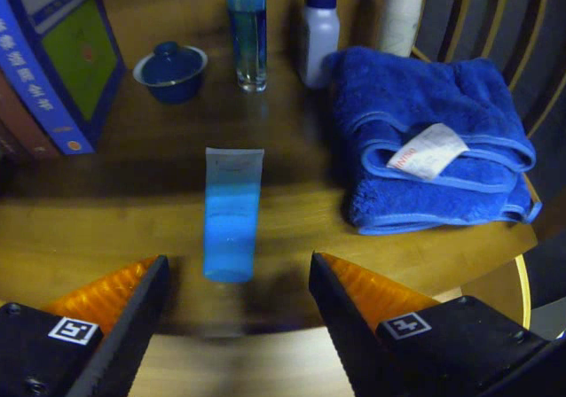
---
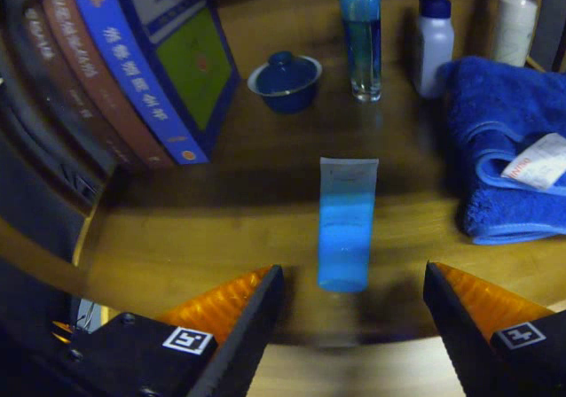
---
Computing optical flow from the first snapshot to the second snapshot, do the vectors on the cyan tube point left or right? right
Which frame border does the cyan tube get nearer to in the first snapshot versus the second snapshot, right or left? left
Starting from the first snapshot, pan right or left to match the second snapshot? left
